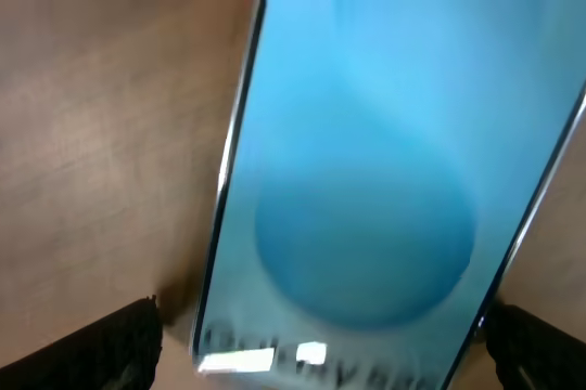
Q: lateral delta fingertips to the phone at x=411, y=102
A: right 0.018 m
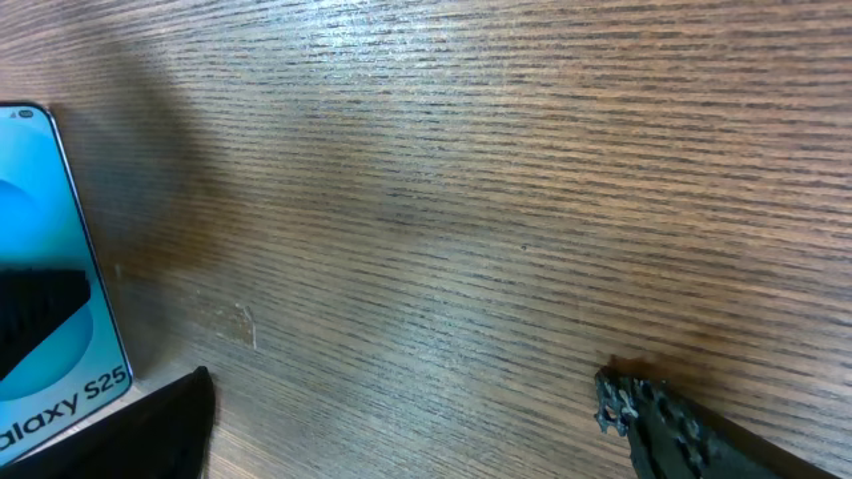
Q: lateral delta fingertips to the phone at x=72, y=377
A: left 0.158 m
